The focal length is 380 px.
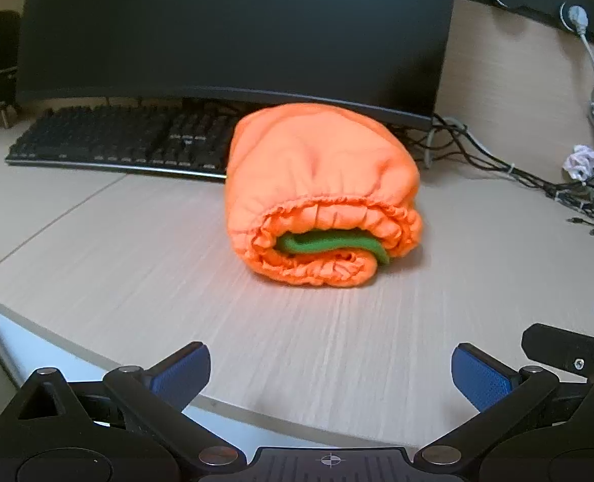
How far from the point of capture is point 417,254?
0.36 metres

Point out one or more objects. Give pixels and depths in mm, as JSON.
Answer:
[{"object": "large black monitor", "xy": [237, 11], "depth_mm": 423}, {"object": "orange garment", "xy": [324, 188], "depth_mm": 265}, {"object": "black keyboard", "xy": [126, 137], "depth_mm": 484}, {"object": "wooden desk", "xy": [126, 264], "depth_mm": 302}]

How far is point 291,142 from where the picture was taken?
0.948 feet

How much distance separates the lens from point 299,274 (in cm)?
28.8

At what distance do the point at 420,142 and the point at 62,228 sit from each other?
0.55 metres

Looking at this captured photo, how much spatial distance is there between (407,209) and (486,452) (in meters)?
0.24

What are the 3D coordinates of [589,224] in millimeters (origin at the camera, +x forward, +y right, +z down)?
(481, 470, -33)

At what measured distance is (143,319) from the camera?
251 mm

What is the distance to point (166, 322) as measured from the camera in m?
0.25

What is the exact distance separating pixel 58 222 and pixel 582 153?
814mm

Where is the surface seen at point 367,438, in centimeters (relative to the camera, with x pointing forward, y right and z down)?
(18.7, 3.7, 10.9)

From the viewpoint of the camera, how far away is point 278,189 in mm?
260

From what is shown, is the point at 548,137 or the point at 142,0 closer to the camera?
the point at 142,0

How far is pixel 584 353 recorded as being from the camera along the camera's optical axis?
0.421 feet

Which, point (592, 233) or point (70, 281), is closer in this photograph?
point (70, 281)

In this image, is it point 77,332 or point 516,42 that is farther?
point 516,42

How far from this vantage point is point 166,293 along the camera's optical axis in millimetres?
277

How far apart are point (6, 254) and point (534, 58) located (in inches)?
31.46
